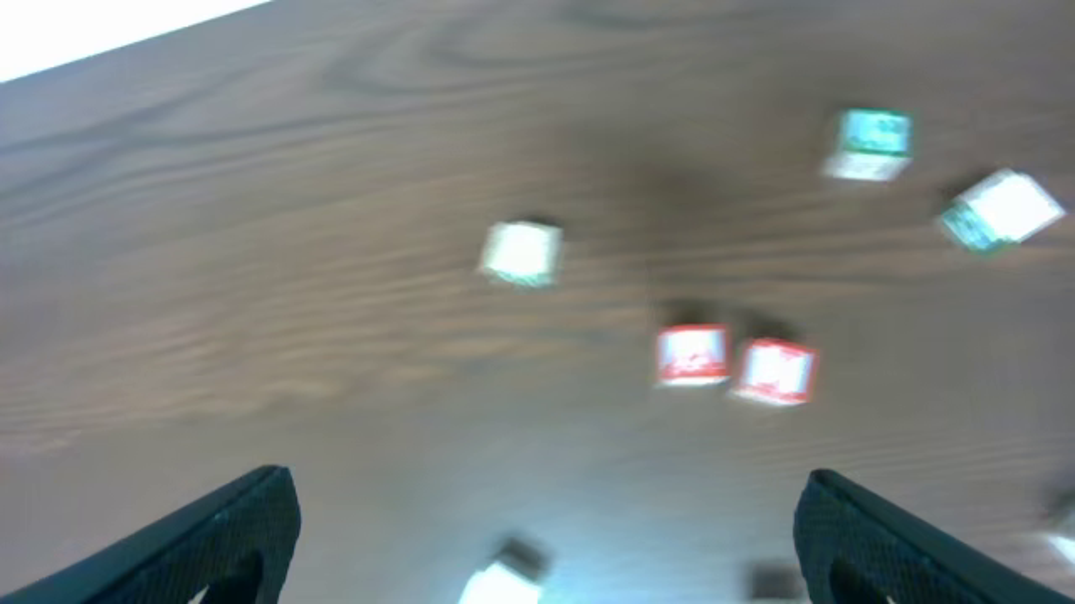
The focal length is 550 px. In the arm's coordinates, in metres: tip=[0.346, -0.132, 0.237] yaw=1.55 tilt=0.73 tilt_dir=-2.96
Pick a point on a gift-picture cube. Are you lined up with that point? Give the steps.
Gift-picture cube: at (870, 156)
Going straight down, the gripper lands at: (611, 461)
Offset right in the image ≈ 0.153 m
Offset up in the image ≈ 0.171 m
Image right, in the arm's axes = (cos(yaw), sin(yaw)) = (cos(1.55), sin(1.55)) = (0.021, 1.000)
Image up, in the arm's axes = (-sin(yaw), cos(yaw)) = (-1.000, 0.021)
Move = offset right · image right + offset up · image up = 0.153 · (0.021, 1.000) + 0.171 · (-1.000, 0.021) = (-0.168, 0.157) m
New position = tip + move = (0.346, -0.132) + (-0.168, 0.157) = (0.178, 0.025) m
Length of the move = √((-0.168)² + 0.157²) = 0.230 m
Lined up (within 0.02 m)? 0.230 ≥ 0.02, so no
